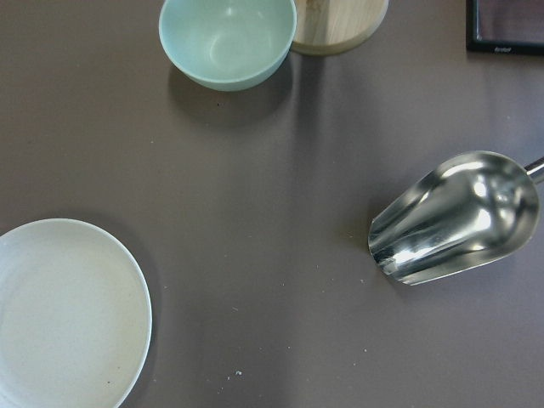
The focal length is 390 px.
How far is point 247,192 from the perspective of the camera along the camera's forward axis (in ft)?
1.31

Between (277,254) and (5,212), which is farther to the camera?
(5,212)

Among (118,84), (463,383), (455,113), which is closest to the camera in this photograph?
(463,383)

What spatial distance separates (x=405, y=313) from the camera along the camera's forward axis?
1.199ft

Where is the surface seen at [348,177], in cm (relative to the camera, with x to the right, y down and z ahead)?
(7.6, -2.6, 39.6)

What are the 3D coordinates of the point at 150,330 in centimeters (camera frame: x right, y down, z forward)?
(-11.4, 11.9, 36.5)

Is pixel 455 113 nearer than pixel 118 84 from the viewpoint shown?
Yes

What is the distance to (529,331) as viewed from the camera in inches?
14.00

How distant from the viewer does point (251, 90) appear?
1.386ft

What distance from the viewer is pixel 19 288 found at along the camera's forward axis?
391mm

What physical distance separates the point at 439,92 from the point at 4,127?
1.543ft

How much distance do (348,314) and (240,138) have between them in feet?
0.68

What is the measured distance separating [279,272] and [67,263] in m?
0.21

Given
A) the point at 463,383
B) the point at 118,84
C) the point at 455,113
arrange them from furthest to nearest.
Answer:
the point at 118,84, the point at 455,113, the point at 463,383

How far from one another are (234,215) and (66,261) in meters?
0.17

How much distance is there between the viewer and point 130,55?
1.446ft

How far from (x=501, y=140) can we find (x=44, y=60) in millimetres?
502

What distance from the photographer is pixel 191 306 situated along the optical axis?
380 millimetres

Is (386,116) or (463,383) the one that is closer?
(463,383)

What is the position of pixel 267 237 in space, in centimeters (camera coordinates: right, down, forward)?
(-0.6, 3.4, 38.8)

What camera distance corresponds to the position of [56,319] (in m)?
0.38

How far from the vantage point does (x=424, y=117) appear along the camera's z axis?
0.40 meters

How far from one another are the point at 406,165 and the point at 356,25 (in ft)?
0.53
